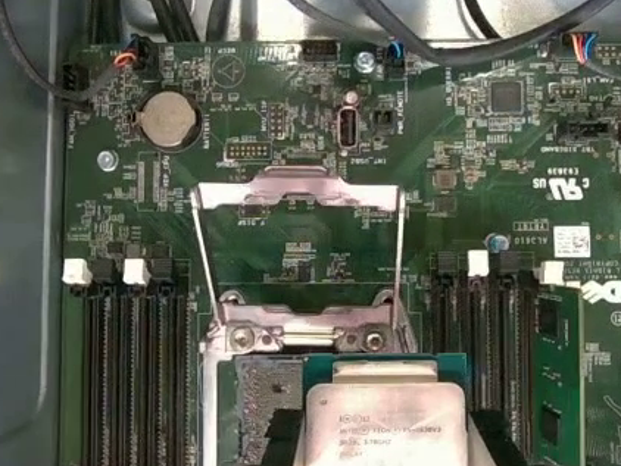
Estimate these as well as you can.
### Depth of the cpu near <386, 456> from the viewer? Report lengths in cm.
Roughly 15.6 cm from the viewpoint.

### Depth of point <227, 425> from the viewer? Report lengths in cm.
Roughly 21.1 cm from the viewpoint.

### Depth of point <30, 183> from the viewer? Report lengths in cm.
Roughly 20.4 cm from the viewpoint.

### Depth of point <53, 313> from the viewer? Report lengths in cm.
Roughly 21.5 cm from the viewpoint.

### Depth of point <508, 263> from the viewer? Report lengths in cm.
Roughly 18.7 cm from the viewpoint.

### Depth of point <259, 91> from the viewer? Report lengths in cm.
Roughly 21.5 cm from the viewpoint.

